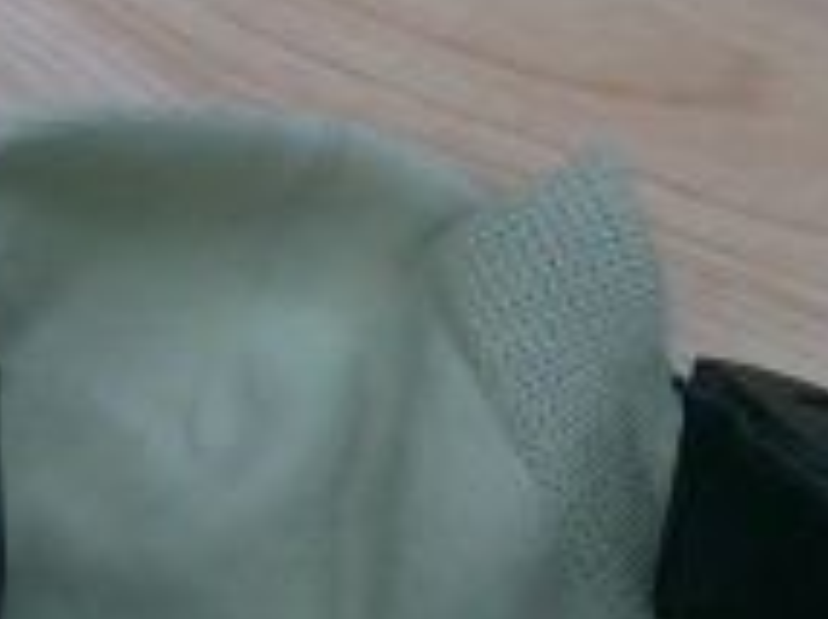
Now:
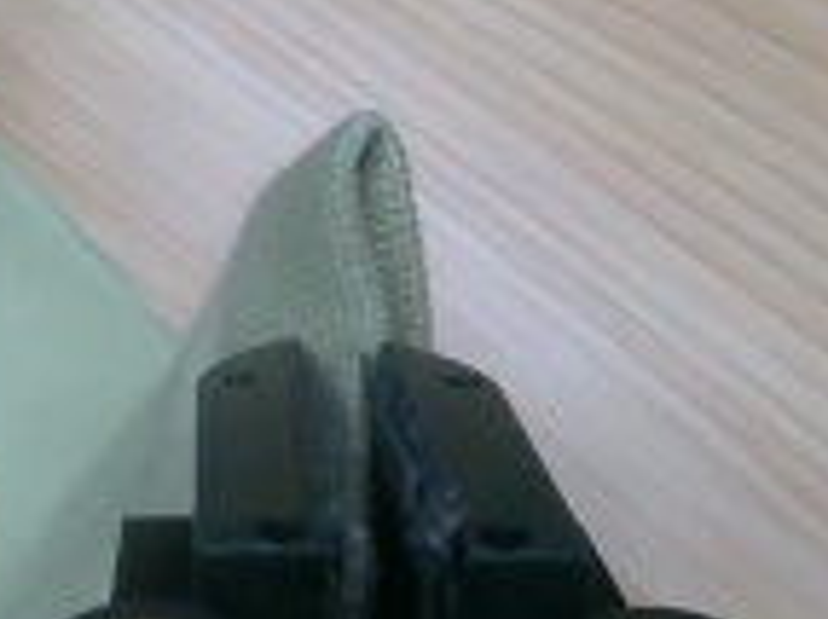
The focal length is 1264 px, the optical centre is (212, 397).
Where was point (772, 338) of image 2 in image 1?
out of view
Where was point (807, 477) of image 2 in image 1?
out of view
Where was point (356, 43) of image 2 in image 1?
out of view
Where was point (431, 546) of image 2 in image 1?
on the gripper
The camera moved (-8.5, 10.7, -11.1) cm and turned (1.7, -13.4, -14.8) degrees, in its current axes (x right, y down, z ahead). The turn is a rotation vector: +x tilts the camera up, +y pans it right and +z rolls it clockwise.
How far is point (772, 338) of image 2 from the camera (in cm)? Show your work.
Same point in image 1: out of view, so can't triangulate
Depth: about 18.6 cm
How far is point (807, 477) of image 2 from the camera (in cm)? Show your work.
Same point in image 1: out of view, so can't triangulate
Depth: about 17.7 cm
